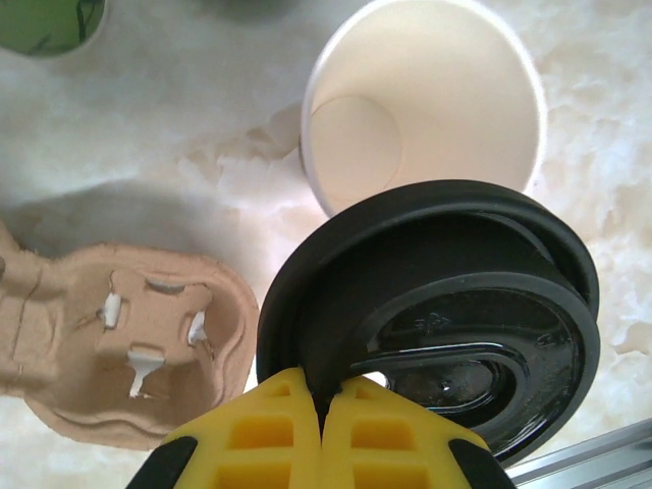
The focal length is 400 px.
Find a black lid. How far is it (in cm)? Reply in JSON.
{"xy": [451, 287], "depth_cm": 7.4}
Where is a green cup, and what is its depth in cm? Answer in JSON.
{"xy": [37, 28], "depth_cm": 15.5}
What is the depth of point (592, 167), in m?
0.272
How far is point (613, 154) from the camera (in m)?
0.274
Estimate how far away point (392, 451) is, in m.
0.061
